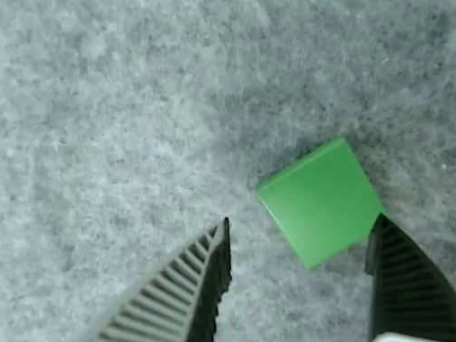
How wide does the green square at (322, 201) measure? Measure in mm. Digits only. 35
